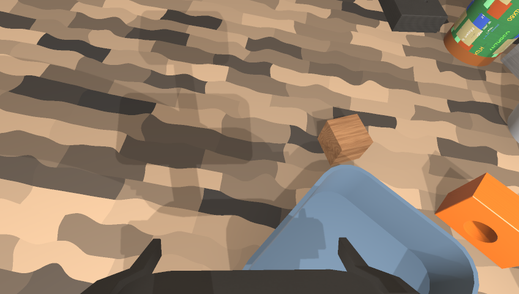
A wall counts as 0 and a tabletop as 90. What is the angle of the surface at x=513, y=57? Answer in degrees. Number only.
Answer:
0
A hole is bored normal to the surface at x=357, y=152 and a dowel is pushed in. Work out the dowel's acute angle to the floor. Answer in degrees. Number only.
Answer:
0
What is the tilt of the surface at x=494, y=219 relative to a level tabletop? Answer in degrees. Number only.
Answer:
90
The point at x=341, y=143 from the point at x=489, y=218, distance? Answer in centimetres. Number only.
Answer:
12.2
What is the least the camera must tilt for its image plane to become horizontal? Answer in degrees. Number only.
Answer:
30
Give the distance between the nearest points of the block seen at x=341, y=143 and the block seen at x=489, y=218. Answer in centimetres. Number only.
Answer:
8.0
